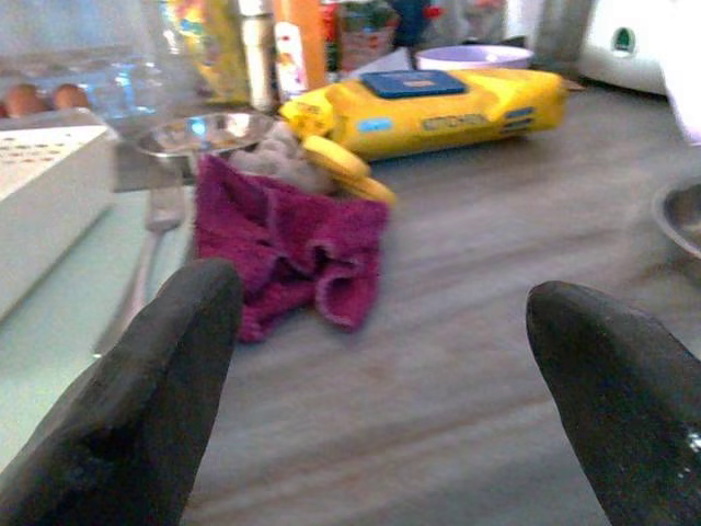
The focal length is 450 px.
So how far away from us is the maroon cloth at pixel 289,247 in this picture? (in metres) 0.241 m
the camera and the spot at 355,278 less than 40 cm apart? yes
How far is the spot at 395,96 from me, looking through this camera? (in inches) 14.9 in
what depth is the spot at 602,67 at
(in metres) 0.598 m
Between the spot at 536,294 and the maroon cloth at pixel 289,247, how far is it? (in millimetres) 162 mm
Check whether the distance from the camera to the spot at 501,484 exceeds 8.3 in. no
